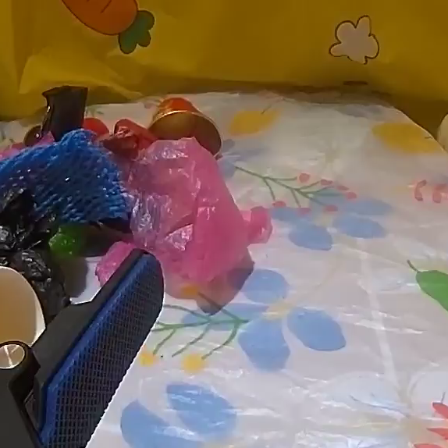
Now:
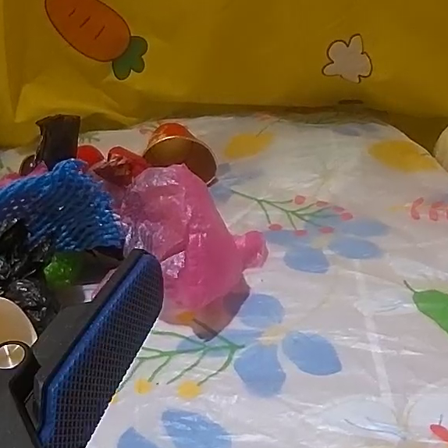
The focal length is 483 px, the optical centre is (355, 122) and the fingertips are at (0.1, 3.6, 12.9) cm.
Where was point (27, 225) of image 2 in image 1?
[33, 195]
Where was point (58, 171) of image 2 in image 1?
[67, 141]
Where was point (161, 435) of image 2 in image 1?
[166, 409]
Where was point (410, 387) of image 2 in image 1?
[413, 365]
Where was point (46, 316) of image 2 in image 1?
[51, 288]
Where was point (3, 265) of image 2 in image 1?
[8, 235]
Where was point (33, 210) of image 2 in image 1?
[39, 180]
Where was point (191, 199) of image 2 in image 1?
[201, 172]
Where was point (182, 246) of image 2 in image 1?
[190, 219]
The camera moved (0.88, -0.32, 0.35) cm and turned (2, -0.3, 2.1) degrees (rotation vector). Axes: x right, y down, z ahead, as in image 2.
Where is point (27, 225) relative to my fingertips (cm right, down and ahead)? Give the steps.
Same point in image 1: (33, 195)
Lens distortion: too large to triangulate
Estimated depth ≈ 26.8 cm
Right of the camera ≈ -22.3 cm
Down from the camera ≈ 7.0 cm
From the fingertips = (right, down, depth) - fingertips = (-22.3, 7.0, 26.8) - (0.1, 3.6, 12.9) = (-22.4, 3.4, 13.9) cm
Between the fingers? no
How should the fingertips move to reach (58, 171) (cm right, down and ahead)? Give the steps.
Same point in image 1: (67, 141)
Lens distortion: too large to triangulate
Estimated depth ≈ 27.2 cm
Right of the camera ≈ -19.4 cm
Down from the camera ≈ 3.2 cm
From the fingertips = (right, down, depth) - fingertips = (-19.4, 3.2, 27.2) - (0.1, 3.6, 12.9) = (-19.5, -0.4, 14.3) cm
Between the fingers? no
